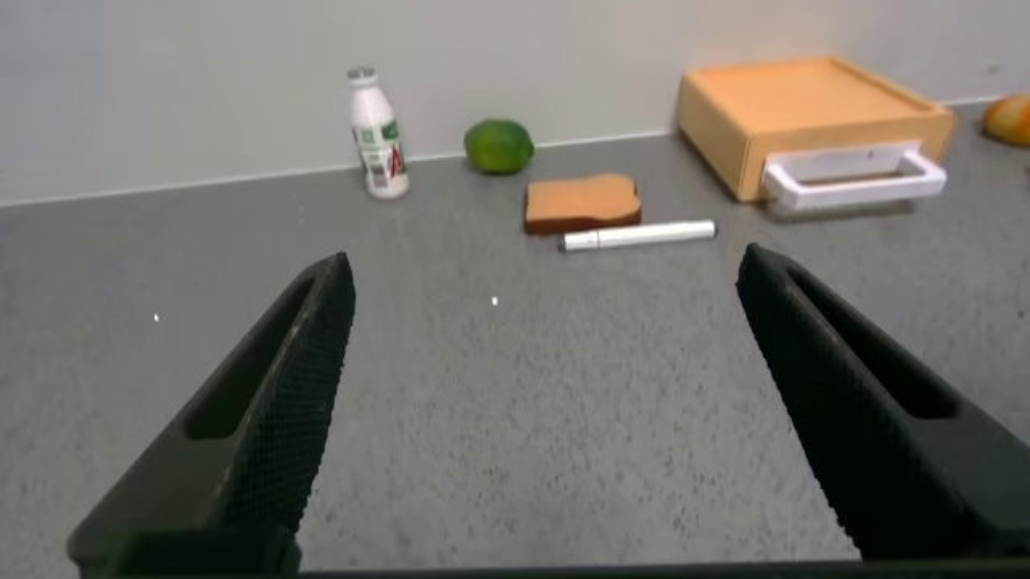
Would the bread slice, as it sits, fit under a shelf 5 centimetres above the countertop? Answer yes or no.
Yes
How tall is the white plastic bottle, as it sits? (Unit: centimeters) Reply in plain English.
The white plastic bottle stands 13.6 centimetres high.
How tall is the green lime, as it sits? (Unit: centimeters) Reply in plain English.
The green lime stands 5.6 centimetres high.
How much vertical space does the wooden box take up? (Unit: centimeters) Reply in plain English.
As it sits, the wooden box is 7.9 centimetres tall.
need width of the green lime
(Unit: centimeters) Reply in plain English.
The green lime is approximately 8.4 centimetres in width.
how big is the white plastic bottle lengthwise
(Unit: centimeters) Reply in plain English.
The span of the white plastic bottle along its longest direction is 14.4 centimetres.
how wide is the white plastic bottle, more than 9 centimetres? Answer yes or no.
No
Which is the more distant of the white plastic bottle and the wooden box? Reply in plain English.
Of the white plastic bottle and the wooden box, the one with the larger depth is the white plastic bottle.
